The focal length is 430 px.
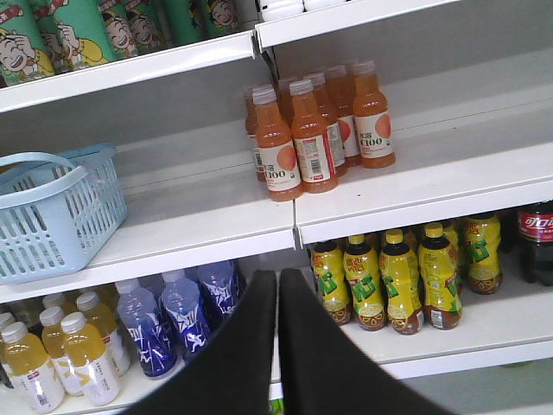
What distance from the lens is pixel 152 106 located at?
3.137ft

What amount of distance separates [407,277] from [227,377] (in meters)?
0.750

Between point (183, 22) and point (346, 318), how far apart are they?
2.200 ft

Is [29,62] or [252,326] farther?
[29,62]

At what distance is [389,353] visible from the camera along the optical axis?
78.1 centimetres

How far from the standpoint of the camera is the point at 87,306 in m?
0.829

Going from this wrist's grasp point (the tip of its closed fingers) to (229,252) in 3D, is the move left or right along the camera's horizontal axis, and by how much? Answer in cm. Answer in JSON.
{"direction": "left", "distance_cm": 7.4}

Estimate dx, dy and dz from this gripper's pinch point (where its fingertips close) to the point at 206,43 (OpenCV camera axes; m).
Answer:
(-0.090, -0.229, 0.444)

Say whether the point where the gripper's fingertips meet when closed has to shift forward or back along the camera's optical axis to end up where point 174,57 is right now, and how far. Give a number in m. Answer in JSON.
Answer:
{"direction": "forward", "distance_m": 0.451}

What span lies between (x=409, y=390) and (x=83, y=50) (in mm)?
664

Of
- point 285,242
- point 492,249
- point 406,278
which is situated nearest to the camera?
point 285,242

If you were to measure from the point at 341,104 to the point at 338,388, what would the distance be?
79.3 centimetres

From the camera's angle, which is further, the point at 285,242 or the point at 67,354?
the point at 67,354

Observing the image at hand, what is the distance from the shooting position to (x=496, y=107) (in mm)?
921

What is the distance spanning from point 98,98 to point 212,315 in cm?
53.7

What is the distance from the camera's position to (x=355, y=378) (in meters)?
0.068

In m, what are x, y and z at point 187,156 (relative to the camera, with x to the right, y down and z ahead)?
(-0.203, -0.090, 0.992)

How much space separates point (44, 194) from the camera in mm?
619

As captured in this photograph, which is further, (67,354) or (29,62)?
(67,354)

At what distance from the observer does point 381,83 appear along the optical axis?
0.927 m

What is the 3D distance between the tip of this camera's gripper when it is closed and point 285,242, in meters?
0.559

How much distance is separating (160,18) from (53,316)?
615 mm

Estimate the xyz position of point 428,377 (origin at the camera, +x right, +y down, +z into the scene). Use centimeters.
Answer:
(35.9, 43.0, 101.5)

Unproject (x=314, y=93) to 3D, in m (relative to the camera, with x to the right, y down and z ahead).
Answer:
(0.068, -0.179, 0.754)

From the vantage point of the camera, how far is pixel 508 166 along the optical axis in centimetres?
69.5

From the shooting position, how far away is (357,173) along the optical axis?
2.691 ft

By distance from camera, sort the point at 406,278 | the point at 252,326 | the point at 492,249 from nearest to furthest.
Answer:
the point at 252,326
the point at 406,278
the point at 492,249
